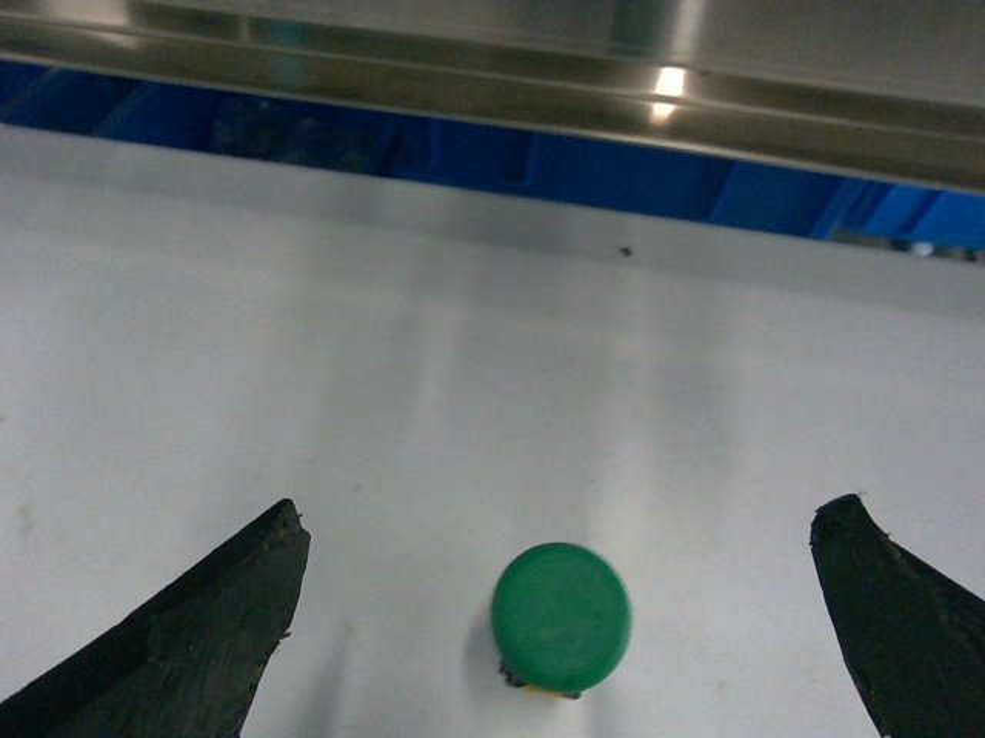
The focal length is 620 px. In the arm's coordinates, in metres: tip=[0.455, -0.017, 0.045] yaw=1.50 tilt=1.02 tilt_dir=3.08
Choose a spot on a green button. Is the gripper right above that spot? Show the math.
Green button: at (562, 617)
Where the gripper would land: (544, 594)
Error right in the picture: about 0.004 m
Error up in the picture: about -0.006 m
Picture right, in the arm's axes = (cos(yaw), sin(yaw)) = (cos(1.50), sin(1.50)) = (0.071, 0.997)
Picture up, in the arm's axes = (-sin(yaw), cos(yaw)) = (-0.997, 0.071)
Move = error right * picture right + error up * picture up = 0.004 * (0.071, 0.997) + (-0.006) * (-0.997, 0.071) = (0.006, 0.004) m
New position = tip + move = (0.455, -0.017) + (0.006, 0.004) = (0.461, -0.013) m
Length of the move = sqrt(0.006^2 + 0.004^2) = 0.007 m
Lined up (within 0.02 m)? 0.007 < 0.02, so yes
